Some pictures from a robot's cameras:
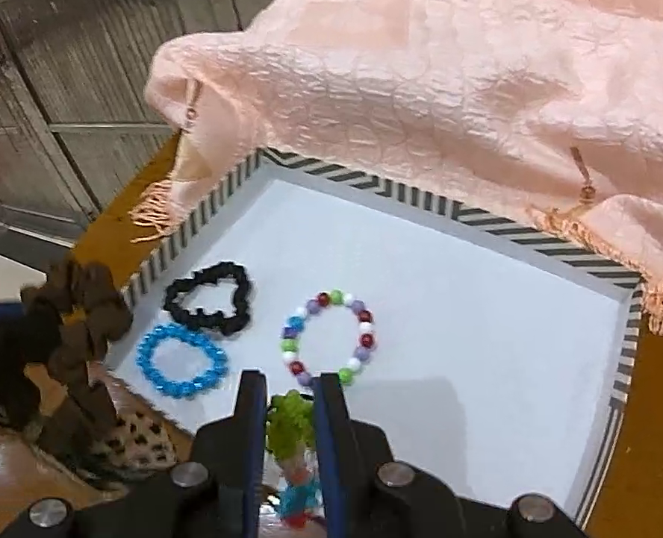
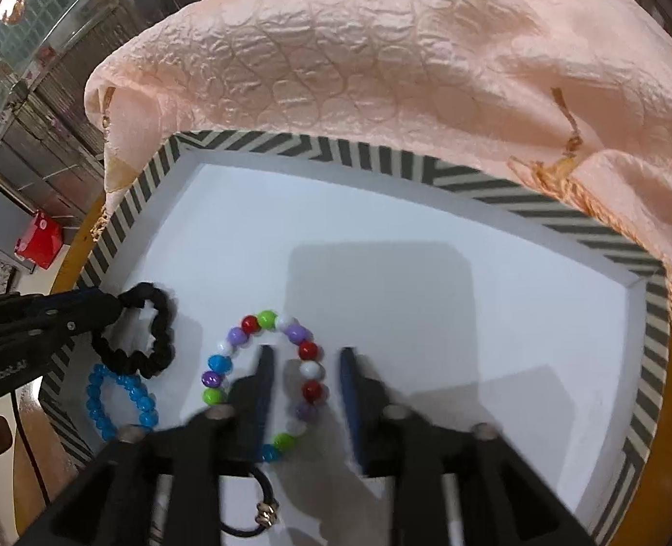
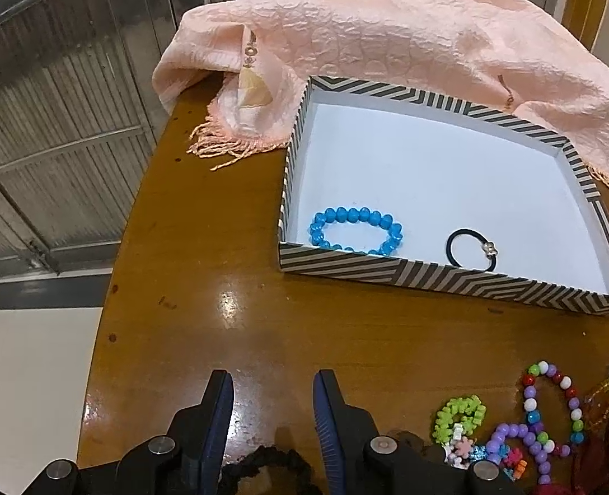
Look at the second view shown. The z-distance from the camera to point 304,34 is 12 cm.
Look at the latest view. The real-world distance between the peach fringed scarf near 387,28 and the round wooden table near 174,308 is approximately 35 cm.
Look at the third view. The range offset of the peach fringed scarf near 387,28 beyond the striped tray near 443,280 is 10 cm.
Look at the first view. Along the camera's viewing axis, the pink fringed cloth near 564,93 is 32 cm out.
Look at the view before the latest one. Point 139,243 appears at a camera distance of 18 cm.
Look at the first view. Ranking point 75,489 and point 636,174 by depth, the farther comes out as point 636,174.
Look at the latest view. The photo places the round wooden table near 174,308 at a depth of 23 cm.
